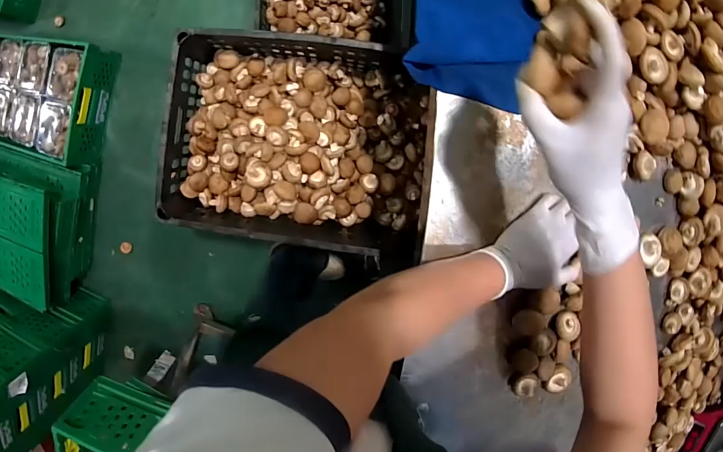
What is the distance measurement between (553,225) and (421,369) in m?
0.242

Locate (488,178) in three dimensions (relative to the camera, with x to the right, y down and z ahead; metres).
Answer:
(0.149, -0.053, 0.453)

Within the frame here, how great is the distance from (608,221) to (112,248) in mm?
1444

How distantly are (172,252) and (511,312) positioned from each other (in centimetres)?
116.5

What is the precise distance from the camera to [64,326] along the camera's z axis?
99.2 cm

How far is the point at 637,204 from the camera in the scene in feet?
1.615

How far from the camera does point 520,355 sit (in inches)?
19.63

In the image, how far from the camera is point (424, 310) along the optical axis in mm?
299

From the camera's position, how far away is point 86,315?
1112 millimetres

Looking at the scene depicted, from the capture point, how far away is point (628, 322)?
26.2 centimetres

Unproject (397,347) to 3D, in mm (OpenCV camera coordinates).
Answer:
(28, 87, 279)

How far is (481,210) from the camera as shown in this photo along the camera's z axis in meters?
0.464

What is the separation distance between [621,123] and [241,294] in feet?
4.028

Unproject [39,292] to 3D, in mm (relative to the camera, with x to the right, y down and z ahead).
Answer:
(-957, 236, 916)

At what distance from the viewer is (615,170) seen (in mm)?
244

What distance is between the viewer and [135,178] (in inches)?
48.34
